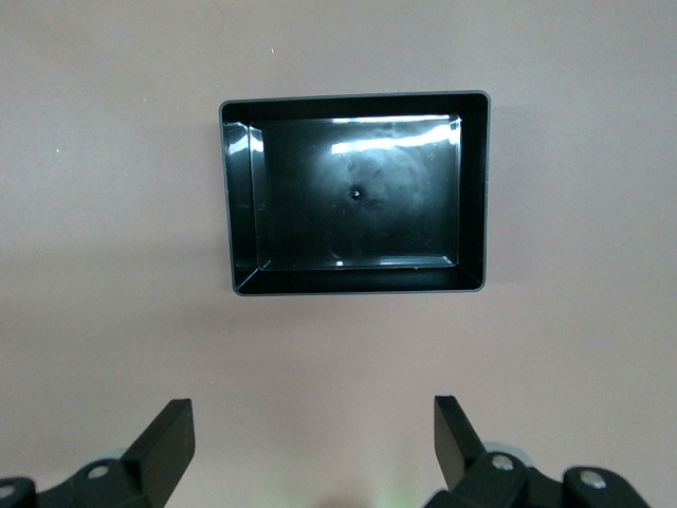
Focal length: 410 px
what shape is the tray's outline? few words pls Rectangle with rounded corners
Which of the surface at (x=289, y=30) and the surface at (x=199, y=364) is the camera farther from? The surface at (x=199, y=364).
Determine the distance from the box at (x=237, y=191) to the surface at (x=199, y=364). Around 30.2 cm.
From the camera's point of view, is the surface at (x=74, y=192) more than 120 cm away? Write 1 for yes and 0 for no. 0
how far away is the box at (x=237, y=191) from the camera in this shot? Around 53.9 cm.
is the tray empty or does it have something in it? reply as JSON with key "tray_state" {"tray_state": "empty"}
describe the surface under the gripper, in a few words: Plain, smooth, light beige-grey surface
